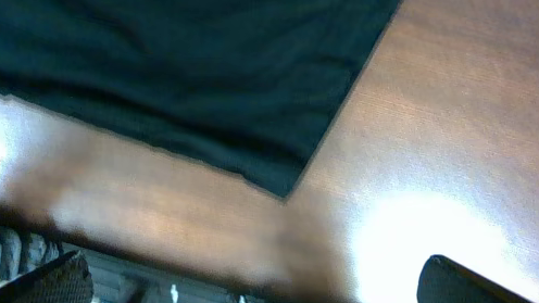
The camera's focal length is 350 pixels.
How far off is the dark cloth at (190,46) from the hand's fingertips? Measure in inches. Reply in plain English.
Straight-line range from the fingertips to the dark cloth at (190,46): 12.6 inches.
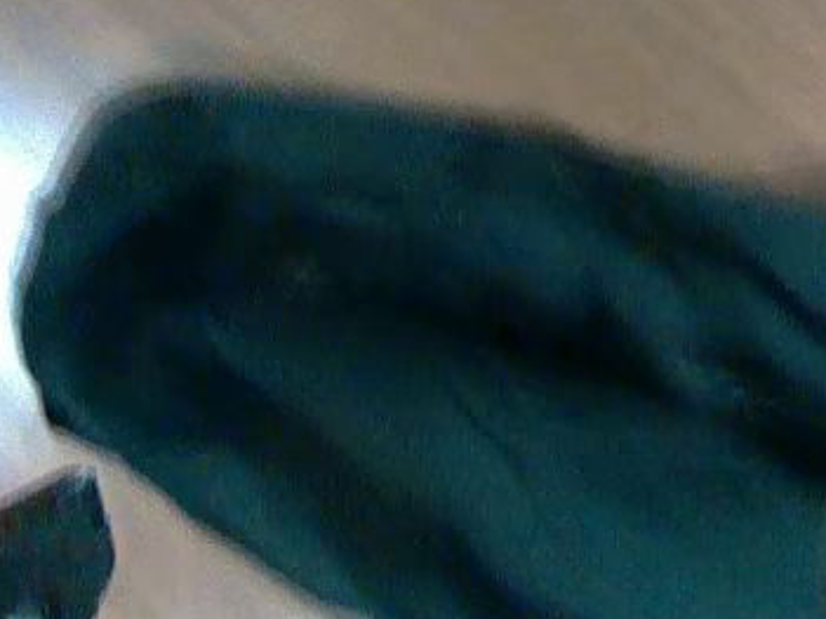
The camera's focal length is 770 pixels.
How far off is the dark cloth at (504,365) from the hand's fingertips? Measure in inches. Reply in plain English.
Straight-line range from the fingertips to the dark cloth at (504,365): 10.2 inches.
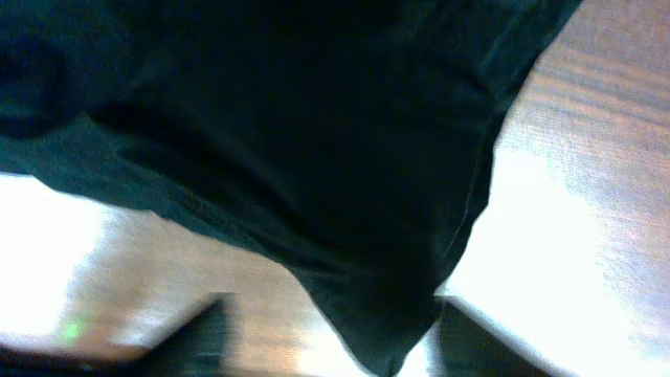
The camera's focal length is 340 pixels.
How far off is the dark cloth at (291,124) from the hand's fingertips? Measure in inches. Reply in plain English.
Straight-line range from the fingertips to the dark cloth at (291,124): 5.7 inches.
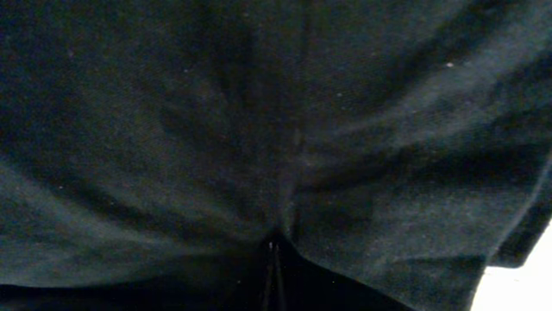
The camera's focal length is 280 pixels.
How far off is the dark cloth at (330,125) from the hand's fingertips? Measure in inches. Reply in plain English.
Straight-line range from the fingertips to the dark cloth at (330,125): 1.9 inches.
